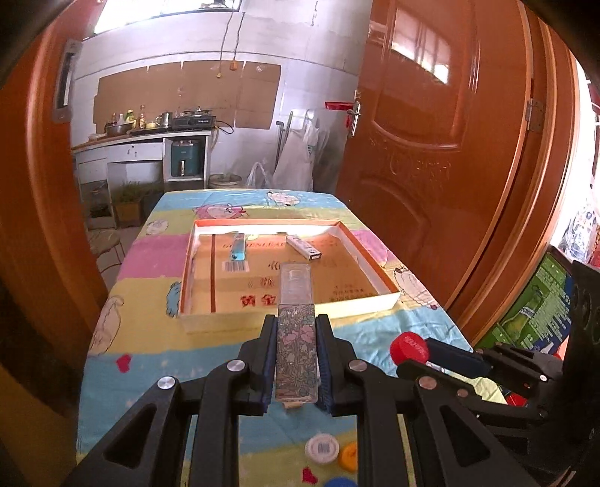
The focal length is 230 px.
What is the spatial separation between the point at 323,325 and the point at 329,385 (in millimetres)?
37

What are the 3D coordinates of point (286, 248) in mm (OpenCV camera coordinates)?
(-20, -24, 415)

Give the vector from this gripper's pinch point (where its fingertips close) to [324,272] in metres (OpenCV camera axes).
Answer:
(0.044, -0.018, 0.245)

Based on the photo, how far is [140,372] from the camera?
0.595 ft

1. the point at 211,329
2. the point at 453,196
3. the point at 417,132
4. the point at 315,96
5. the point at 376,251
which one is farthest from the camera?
the point at 315,96

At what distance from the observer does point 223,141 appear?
5.784 ft

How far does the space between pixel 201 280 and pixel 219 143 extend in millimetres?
1888

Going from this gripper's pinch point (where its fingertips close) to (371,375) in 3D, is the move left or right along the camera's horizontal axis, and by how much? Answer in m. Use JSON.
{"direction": "right", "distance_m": 0.027}

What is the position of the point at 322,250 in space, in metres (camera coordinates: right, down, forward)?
(0.046, -0.022, 0.431)

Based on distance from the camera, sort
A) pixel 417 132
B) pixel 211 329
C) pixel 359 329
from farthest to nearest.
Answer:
pixel 417 132
pixel 359 329
pixel 211 329

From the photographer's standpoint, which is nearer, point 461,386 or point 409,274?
point 461,386

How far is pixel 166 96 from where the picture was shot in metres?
1.374

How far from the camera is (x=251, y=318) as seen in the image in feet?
0.830

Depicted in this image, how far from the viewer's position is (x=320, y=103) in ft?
6.000

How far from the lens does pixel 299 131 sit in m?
1.501

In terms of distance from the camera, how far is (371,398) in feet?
0.203

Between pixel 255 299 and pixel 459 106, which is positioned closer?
pixel 255 299

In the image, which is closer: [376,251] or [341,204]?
[376,251]

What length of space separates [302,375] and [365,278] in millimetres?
306

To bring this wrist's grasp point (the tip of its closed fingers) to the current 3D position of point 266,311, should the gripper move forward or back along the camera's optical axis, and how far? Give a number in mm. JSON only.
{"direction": "forward", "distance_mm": 123}

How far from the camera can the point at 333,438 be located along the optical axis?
0.530ft

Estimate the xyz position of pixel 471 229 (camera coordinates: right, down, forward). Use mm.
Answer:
(477, -88, 495)

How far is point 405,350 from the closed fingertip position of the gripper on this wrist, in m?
0.077

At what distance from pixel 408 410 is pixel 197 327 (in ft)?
0.772

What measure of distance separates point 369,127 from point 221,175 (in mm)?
1474

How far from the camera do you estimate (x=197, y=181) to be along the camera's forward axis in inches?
61.93

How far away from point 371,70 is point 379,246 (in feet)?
2.908
